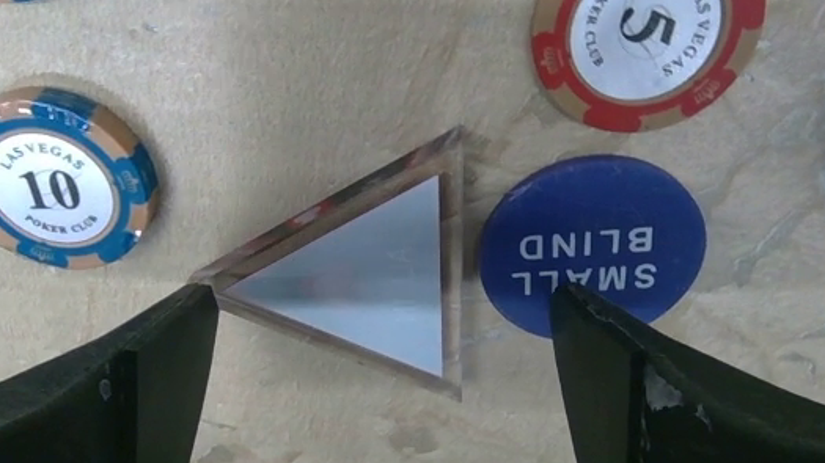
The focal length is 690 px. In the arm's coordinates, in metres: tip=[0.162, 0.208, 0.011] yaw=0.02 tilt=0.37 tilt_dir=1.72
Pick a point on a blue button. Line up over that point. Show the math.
Blue button: at (596, 225)
Spot straight below the gripper: (384, 280)
Offset right in the image ≈ 0.044 m
Offset up in the image ≈ 0.017 m
Image right, in the arm's axes = (cos(yaw), sin(yaw)) = (cos(0.02), sin(0.02)) = (1.000, 0.020)
Image up, in the arm's axes = (-sin(yaw), cos(yaw)) = (-0.020, 1.000)
Move = offset right × image right + offset up × image up = 0.044 × (1.000, 0.020) + 0.017 × (-0.020, 1.000) = (0.044, 0.018) m
Target = tip + move = (0.162, 0.208) + (0.044, 0.018) = (0.206, 0.226) m
Distance to move = √(0.044² + 0.018²) = 0.048 m
Already lined up (within 0.02 m)? 0.048 ≥ 0.02, so no
